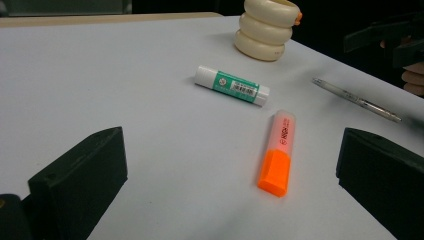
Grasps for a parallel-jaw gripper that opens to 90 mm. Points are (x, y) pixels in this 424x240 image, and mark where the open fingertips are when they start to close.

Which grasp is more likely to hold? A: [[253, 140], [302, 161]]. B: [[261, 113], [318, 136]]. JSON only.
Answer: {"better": "A", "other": "off_balance"}

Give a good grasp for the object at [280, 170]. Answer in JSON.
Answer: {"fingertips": [[257, 138], [299, 156]]}

